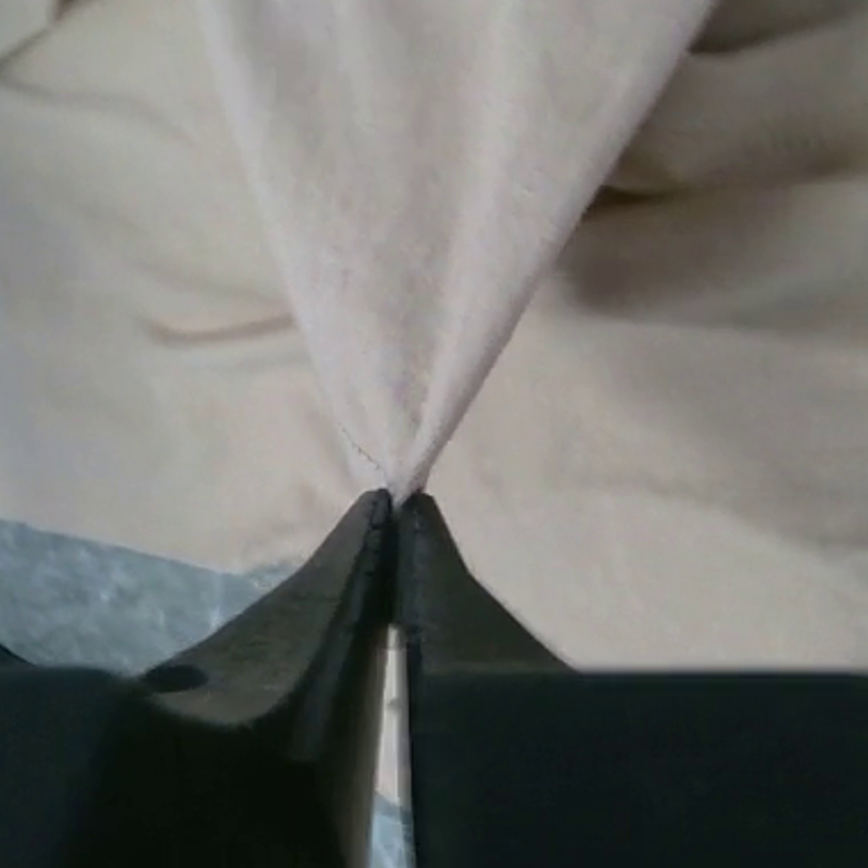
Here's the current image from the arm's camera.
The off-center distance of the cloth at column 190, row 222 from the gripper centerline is 74 mm left.
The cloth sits 293 mm from the camera.
